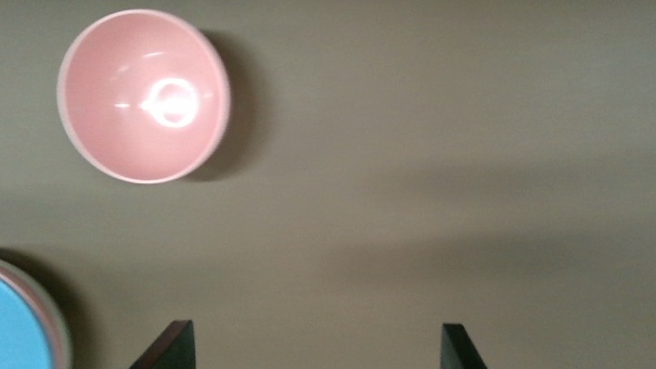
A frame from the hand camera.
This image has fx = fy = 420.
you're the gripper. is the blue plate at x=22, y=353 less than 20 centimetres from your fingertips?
No.
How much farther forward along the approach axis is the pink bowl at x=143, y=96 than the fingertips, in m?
Something like 0.219 metres.
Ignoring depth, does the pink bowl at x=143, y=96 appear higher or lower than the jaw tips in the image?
In the image, the pink bowl at x=143, y=96 appears higher than the jaw tips.
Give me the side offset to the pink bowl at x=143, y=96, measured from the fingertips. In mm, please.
About 169 millimetres left.
